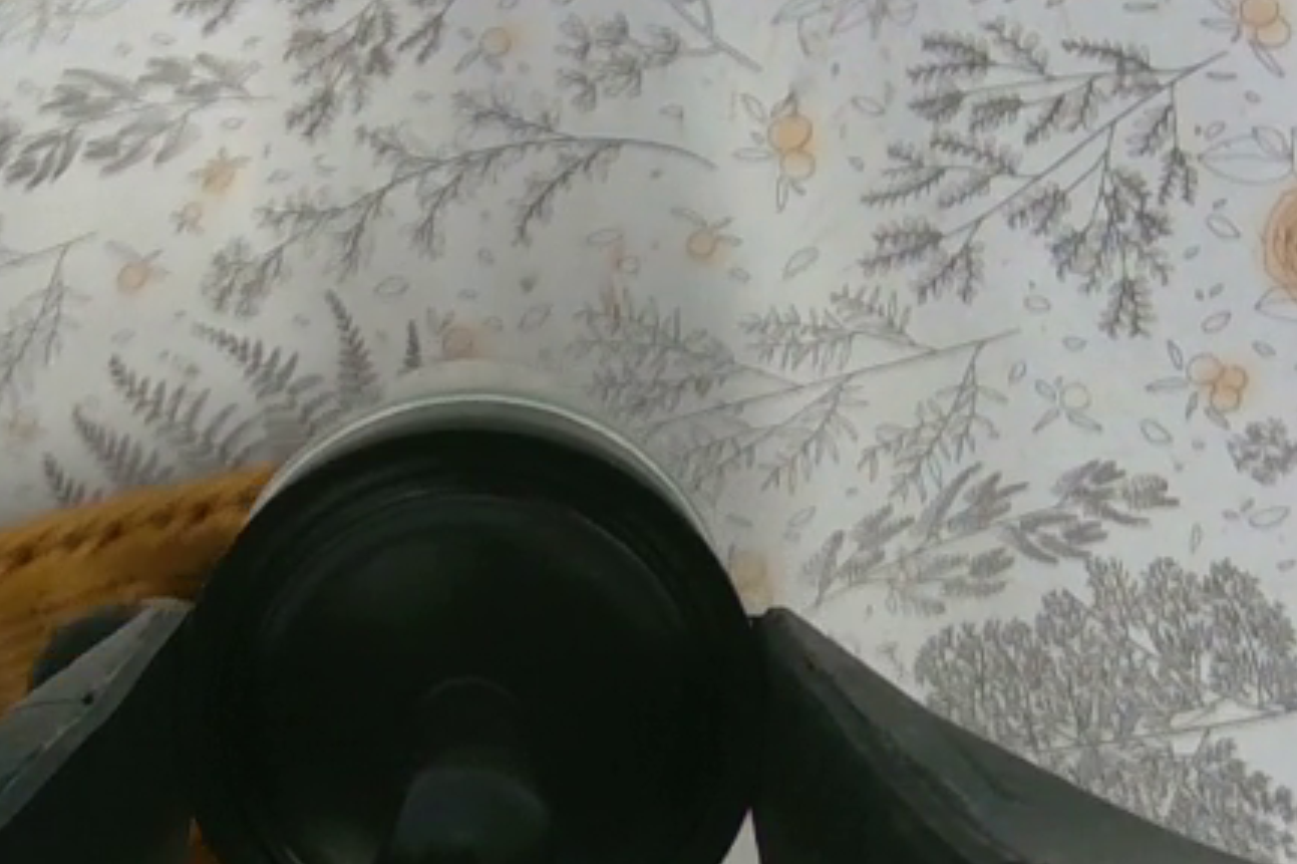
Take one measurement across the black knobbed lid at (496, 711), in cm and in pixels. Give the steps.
Actual size ≈ 5.8 cm
Edges: (191, 711), (753, 711)
Size in the image = 753 − 191 = 562 px
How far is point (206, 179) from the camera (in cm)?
41.0
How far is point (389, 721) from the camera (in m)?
0.131
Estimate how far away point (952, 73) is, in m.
0.385
